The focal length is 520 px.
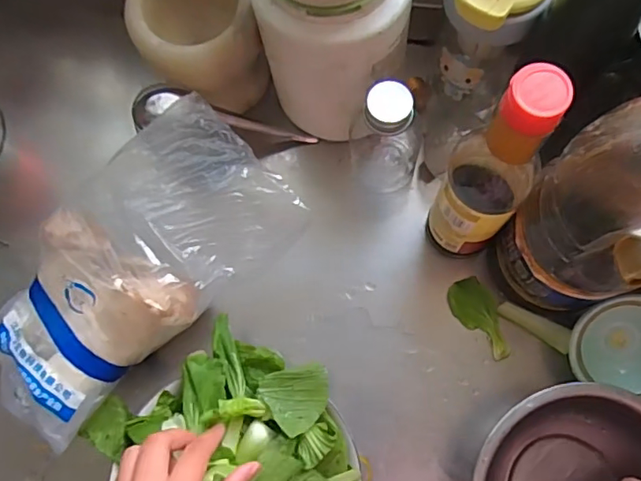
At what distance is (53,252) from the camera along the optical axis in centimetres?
44.0

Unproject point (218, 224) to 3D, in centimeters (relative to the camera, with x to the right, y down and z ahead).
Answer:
(-8.0, -1.2, 43.0)

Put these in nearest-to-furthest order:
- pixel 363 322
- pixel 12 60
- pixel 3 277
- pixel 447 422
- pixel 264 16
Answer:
pixel 264 16
pixel 447 422
pixel 363 322
pixel 3 277
pixel 12 60

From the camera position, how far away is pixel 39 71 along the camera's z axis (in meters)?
0.70

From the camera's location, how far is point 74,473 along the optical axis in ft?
1.61

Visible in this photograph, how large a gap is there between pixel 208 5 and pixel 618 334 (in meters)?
0.49

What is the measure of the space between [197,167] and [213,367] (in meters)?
0.16

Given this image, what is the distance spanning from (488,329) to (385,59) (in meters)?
0.25

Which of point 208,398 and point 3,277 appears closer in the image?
point 208,398

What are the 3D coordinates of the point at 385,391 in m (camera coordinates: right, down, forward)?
(0.062, 0.143, 0.483)

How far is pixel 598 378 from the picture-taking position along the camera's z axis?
1.484ft

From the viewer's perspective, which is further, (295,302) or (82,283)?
(295,302)

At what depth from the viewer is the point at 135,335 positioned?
0.42m

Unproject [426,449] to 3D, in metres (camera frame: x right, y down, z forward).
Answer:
(0.098, 0.191, 0.459)

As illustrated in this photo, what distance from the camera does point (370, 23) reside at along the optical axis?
394 millimetres

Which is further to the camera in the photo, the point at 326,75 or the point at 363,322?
the point at 363,322

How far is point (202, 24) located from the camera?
535mm

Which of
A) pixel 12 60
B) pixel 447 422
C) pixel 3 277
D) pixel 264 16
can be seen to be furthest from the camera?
pixel 12 60

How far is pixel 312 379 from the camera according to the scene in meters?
0.43

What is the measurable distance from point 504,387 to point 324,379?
0.582 feet

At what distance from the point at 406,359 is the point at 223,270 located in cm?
19.0

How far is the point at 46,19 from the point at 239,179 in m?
0.39

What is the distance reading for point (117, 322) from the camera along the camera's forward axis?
41.6 cm
